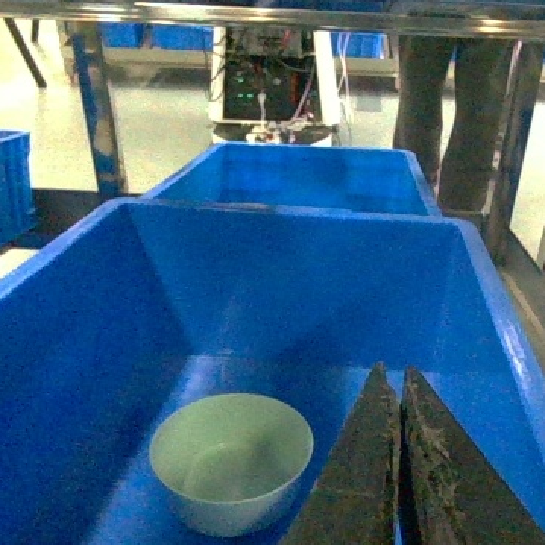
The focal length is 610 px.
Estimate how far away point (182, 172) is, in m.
0.784
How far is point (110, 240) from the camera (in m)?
0.552
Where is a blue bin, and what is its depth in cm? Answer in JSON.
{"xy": [362, 179], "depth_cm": 100.3}
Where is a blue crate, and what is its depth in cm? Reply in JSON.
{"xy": [149, 299], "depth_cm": 62.1}
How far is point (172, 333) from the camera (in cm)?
63.4
